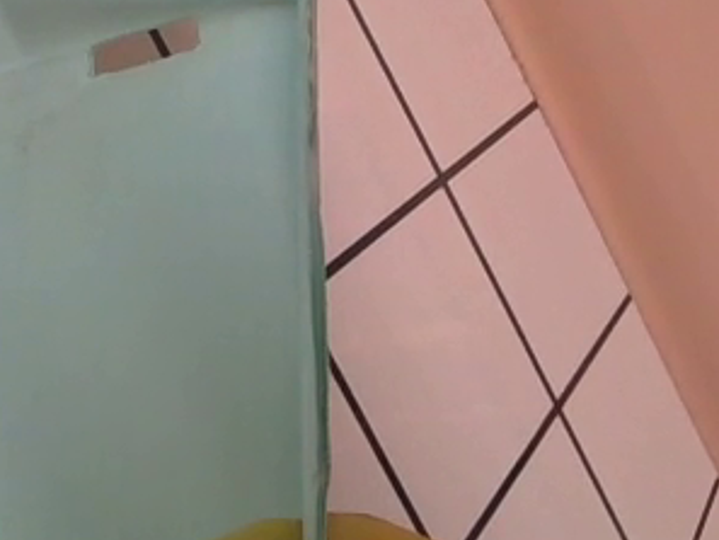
1. Okay, the paper box at (x=3, y=354) versus pixel (x=650, y=122): which one's closer to the camera?
A: pixel (x=650, y=122) B: the paper box at (x=3, y=354)
B
2. Depth ordering question: pixel (x=509, y=497) in front of pixel (x=715, y=332) relative to the camera?
A: No B: Yes
B
3. I want to know how far pixel (x=168, y=311) is from the camera.
A: 13.5 cm B: 21.4 cm
A
4. Is it the case that pixel (x=468, y=301) lies farther from the camera than pixel (x=68, y=25)?
A: No B: Yes
B
5. Distance of the paper box at (x=3, y=354) relative to pixel (x=509, y=497)?
A: 22.9 cm B: 94.3 cm C: 58.9 cm D: 36.7 cm
A
6. What is the Euclidean distance between pixel (x=715, y=332) and pixel (x=468, y=301)?
A: 18.2 cm B: 30.7 cm
A
7. What depth does the camera see pixel (x=466, y=516) at?
A: 67.3 cm B: 32.0 cm
B
